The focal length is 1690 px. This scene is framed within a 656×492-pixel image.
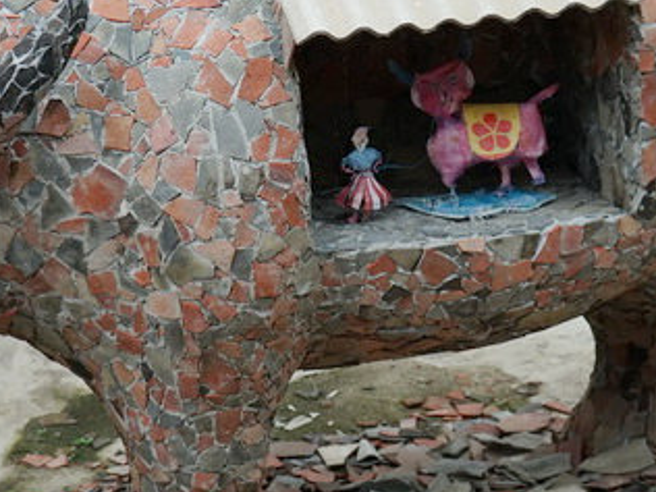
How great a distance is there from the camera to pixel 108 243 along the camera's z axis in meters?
4.04

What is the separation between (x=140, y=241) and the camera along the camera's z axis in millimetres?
4001

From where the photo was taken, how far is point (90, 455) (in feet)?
19.0

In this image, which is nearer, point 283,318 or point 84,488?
point 283,318

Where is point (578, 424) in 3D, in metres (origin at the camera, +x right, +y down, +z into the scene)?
(0.80, 0.57, 5.42)

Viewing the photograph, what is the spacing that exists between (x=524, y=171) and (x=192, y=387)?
1114 millimetres

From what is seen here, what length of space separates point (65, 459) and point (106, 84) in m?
2.10

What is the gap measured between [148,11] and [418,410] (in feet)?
7.75

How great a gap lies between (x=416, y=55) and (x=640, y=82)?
67 centimetres

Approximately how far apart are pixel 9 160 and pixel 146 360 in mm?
583

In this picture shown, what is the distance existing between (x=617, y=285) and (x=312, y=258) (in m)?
0.88

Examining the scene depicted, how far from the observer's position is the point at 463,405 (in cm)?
597

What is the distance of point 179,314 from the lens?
13.2ft

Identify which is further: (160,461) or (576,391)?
(576,391)

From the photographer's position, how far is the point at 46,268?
13.5ft

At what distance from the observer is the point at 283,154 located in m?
3.98

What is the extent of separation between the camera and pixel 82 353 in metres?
4.29

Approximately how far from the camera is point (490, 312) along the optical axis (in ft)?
14.1

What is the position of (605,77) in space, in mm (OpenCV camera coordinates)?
(709, -430, 4314)

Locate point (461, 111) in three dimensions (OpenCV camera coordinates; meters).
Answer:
(0.35, -0.35, 4.40)

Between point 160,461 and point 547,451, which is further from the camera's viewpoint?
point 547,451
